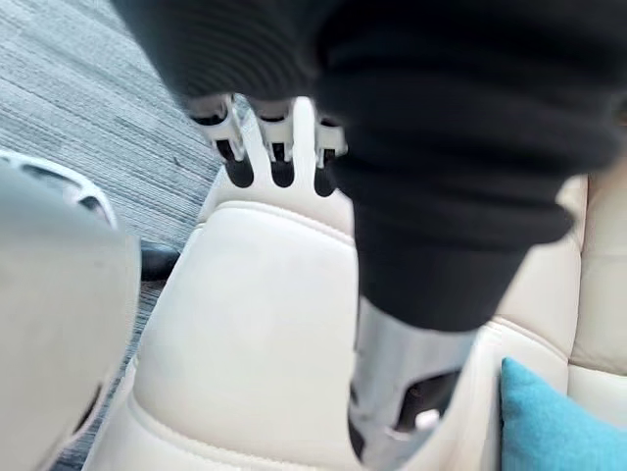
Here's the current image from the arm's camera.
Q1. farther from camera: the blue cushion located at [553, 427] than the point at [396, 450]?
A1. yes

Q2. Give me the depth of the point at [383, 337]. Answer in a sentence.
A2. The point at [383, 337] is at a depth of 0.063m.

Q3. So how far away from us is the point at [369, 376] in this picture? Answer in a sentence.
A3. The depth of the point at [369, 376] is 0.070m.

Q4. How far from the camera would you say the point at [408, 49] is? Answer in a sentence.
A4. The distance from the camera to the point at [408, 49] comes out to 0.045m.

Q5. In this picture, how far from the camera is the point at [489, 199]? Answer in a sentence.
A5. The distance between the lens and the point at [489, 199] is 0.048m.

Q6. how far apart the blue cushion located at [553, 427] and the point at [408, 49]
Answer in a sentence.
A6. The segment joining the blue cushion located at [553, 427] and the point at [408, 49] has a length of 0.496m.

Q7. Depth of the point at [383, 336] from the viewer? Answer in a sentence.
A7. The z-distance from the camera to the point at [383, 336] is 0.063m.

